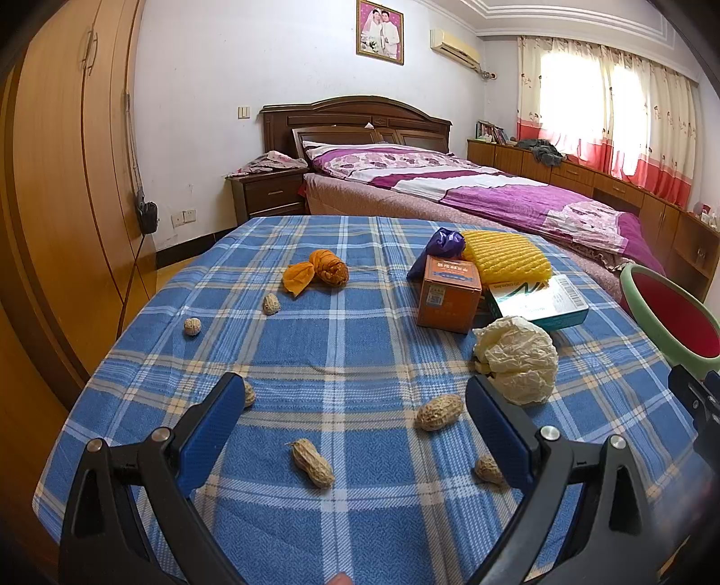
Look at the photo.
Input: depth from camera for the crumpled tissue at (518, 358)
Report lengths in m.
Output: 0.145
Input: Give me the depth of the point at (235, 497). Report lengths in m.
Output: 0.103
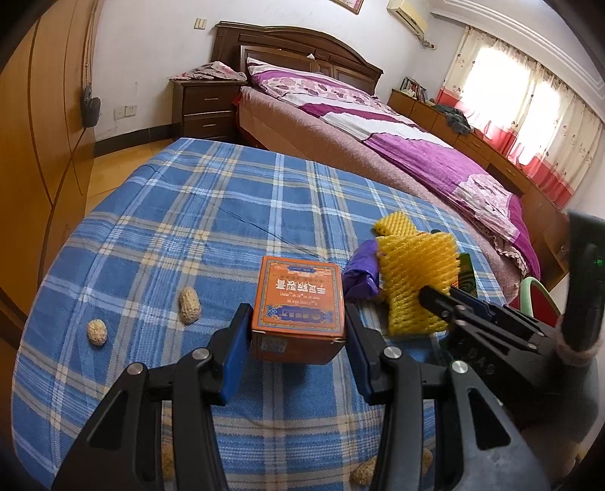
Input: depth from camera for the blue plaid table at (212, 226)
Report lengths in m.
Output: 0.209
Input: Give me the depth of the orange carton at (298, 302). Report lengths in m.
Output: 0.111
